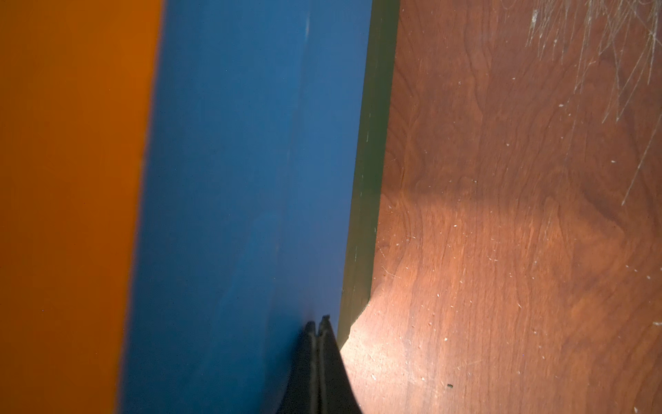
How far is the spot at pixel (x=472, y=246) from where the picture was taken?
That's 21.2 cm.
the spot at pixel (x=328, y=394) or the spot at pixel (x=364, y=334) nearer to camera
The spot at pixel (x=328, y=394), I think.
Tell me how far into the scene the spot at pixel (x=321, y=304) sits, measured from the camera.
Its depth is about 10.9 cm.
Give me the range from the camera to the spot at pixel (x=474, y=100).
About 22.3 cm.
